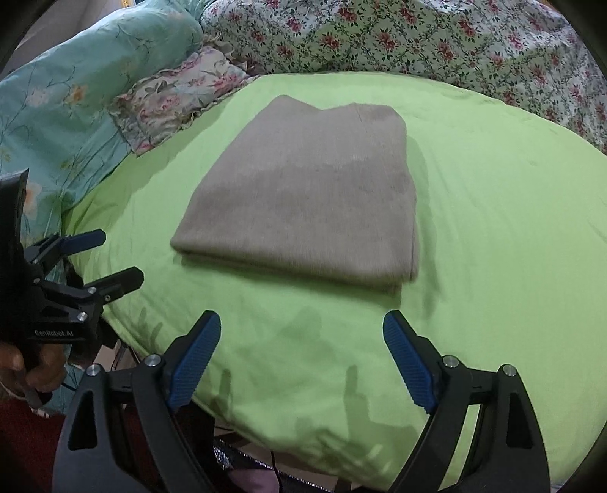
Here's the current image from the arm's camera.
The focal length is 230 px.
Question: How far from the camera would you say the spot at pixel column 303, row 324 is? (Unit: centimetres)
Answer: 17.9

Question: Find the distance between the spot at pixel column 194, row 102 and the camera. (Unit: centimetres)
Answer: 50.7

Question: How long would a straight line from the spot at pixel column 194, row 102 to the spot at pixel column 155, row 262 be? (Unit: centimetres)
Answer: 51.1

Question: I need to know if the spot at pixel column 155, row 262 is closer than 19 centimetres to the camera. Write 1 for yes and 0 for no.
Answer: 0

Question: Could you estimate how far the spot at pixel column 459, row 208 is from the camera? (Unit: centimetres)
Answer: 21.4

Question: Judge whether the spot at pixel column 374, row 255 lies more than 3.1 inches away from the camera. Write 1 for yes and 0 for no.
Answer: 1

